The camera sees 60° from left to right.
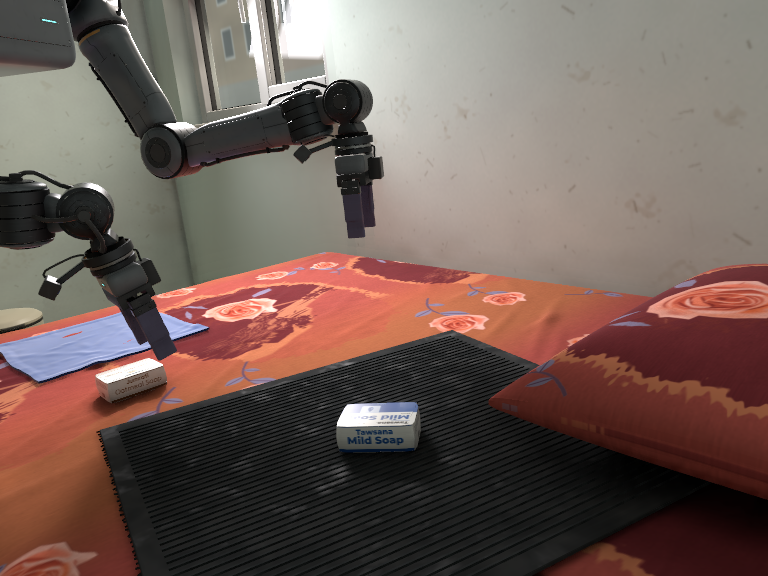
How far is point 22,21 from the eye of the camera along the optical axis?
983 mm

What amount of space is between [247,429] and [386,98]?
1.201 m

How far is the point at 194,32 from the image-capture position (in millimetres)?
2706

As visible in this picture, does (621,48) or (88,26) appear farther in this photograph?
(621,48)

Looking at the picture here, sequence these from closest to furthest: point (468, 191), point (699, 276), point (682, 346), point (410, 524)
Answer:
1. point (410, 524)
2. point (682, 346)
3. point (699, 276)
4. point (468, 191)

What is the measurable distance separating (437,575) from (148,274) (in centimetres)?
60.2

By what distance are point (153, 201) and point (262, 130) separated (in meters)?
1.960

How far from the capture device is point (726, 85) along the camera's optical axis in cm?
115.6

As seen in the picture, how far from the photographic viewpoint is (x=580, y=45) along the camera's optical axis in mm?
1344

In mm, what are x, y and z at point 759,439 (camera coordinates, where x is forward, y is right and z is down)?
(532, 302, 122)

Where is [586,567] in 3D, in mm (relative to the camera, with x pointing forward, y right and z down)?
(546, 167, 230)

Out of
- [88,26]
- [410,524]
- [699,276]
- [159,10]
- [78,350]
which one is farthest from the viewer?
[159,10]

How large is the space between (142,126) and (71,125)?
1.703m

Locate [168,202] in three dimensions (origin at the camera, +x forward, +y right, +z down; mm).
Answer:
(2957, -963, -382)

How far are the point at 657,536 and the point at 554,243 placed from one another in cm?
99.8

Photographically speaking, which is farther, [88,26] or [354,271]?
[354,271]

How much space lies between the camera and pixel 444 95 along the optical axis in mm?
1650

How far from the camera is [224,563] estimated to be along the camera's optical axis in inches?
23.25

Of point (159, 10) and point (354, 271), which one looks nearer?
point (354, 271)

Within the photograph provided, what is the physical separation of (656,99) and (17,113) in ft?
7.615

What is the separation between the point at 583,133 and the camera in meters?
1.387

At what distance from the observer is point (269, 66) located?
7.692ft

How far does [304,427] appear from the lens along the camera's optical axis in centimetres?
84.1
